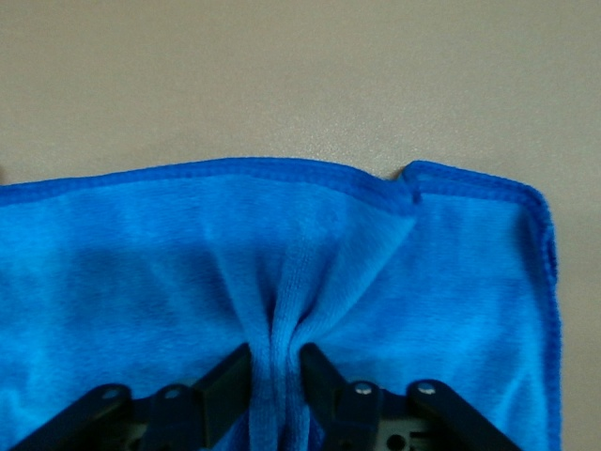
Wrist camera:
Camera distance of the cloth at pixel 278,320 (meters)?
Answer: About 0.139 meters
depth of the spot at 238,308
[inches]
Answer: About 5.6 inches
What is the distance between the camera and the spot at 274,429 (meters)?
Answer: About 0.136 meters
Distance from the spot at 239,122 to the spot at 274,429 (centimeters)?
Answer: About 12.2 centimeters
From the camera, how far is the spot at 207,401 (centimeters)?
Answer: About 10.4 centimeters
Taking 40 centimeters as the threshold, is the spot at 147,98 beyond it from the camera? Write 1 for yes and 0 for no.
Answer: 0
